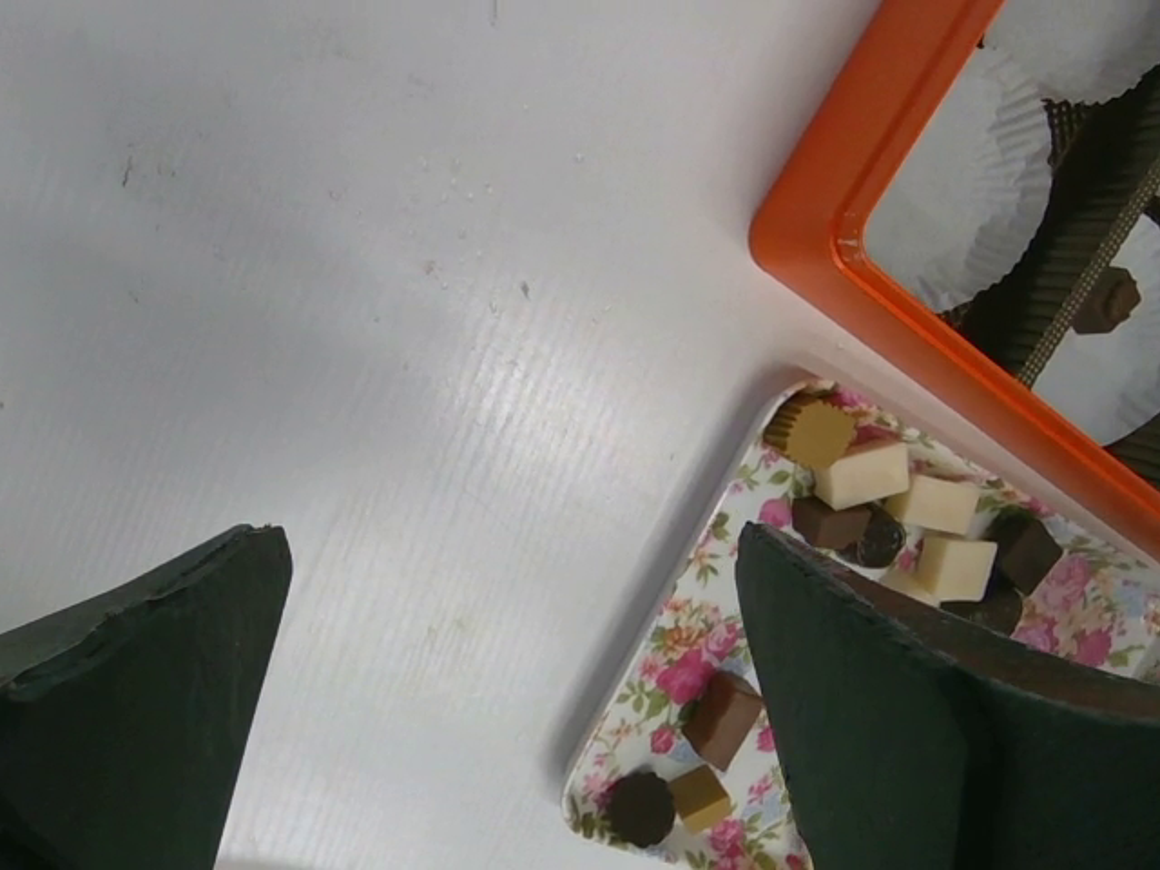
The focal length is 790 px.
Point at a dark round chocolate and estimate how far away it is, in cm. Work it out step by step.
Pixel: (640, 807)
Opposite edges: (608, 810), (673, 810)
Size in pixels = 673 - 608 = 65 px
True size: about 2.7 cm
Depth = focal length * true size / size in pixels = 790 * 2.7 / 65 = 32.8 cm
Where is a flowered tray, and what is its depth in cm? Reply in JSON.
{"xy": [1110, 615], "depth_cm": 39.4}
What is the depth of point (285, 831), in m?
0.309
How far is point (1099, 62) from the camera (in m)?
0.297
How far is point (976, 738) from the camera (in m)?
0.071
